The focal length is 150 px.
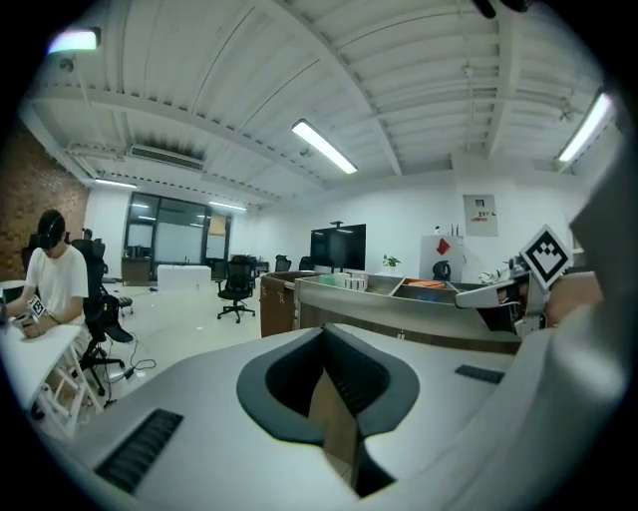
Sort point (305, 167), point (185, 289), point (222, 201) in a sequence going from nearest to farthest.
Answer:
1. point (305, 167)
2. point (185, 289)
3. point (222, 201)

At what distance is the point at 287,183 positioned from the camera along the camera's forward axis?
3476 mm

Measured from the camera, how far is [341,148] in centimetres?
209.9

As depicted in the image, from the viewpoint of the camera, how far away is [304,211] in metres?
3.79

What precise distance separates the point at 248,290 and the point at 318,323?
2523 mm

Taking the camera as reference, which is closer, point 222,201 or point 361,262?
point 361,262

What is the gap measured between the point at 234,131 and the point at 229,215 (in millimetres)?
3199

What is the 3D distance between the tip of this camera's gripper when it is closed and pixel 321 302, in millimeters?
384

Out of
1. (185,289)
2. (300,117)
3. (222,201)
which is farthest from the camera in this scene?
(222,201)

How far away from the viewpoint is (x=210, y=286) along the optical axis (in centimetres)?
380.0

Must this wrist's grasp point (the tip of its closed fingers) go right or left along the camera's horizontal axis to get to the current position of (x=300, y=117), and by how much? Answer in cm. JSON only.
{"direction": "left", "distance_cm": 26.5}

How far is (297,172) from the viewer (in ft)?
8.85

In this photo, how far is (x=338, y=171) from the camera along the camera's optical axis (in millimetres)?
2843

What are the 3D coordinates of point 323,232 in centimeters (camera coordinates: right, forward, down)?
(5.4, 277.4, -40.1)

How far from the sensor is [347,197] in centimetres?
305.2

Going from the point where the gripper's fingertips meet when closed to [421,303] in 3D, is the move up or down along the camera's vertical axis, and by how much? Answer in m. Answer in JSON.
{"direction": "down", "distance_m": 0.067}

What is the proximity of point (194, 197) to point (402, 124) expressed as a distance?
5.31 m

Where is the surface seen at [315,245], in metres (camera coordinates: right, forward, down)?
(-0.099, 2.923, -0.167)

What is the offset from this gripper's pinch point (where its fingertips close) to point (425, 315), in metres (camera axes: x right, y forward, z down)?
(0.241, 0.191, 0.095)

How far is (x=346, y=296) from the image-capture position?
0.43 meters

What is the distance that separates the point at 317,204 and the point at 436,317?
3.54 m

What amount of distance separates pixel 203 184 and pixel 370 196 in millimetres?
4133

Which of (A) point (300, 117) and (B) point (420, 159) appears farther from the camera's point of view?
(B) point (420, 159)

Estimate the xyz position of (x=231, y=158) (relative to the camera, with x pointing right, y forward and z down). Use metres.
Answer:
(-1.704, 2.353, -1.833)

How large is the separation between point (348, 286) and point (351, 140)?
2.26 meters

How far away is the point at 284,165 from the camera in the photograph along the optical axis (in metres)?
2.44

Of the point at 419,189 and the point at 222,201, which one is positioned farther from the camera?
the point at 222,201
